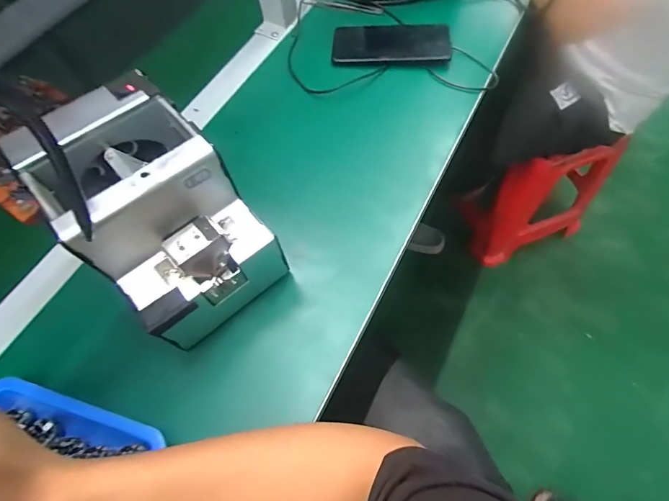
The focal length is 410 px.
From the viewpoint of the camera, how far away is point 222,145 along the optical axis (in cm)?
52.3

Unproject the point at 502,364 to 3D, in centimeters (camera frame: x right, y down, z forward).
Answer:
(43.9, 29.8, 104.6)

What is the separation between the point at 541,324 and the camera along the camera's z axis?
1.139 m

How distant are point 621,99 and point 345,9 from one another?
0.536m

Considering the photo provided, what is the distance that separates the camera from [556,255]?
1253 millimetres

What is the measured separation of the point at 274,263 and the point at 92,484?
0.210 m

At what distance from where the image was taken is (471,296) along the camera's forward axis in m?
1.200

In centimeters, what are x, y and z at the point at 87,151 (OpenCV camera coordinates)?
(-20.3, -8.2, 36.3)

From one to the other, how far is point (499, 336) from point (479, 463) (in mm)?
674

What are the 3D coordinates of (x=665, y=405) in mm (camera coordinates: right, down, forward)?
(858, 403, 1005)

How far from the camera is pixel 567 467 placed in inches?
36.60

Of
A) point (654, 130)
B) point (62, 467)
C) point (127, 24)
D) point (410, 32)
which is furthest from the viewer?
point (654, 130)

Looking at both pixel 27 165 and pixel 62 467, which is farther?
pixel 27 165

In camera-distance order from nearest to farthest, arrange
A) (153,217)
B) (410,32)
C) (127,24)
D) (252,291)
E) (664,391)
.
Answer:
1. (153,217)
2. (252,291)
3. (410,32)
4. (127,24)
5. (664,391)

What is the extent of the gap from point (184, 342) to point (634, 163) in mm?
1648

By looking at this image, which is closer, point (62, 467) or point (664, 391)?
point (62, 467)

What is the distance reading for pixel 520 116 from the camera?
0.762 metres

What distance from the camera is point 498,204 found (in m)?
1.061

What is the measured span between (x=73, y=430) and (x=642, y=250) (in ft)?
4.838

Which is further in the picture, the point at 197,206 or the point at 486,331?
the point at 486,331

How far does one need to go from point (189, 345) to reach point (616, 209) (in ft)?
4.747

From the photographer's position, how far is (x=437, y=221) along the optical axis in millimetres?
1214

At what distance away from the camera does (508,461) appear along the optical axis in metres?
0.920
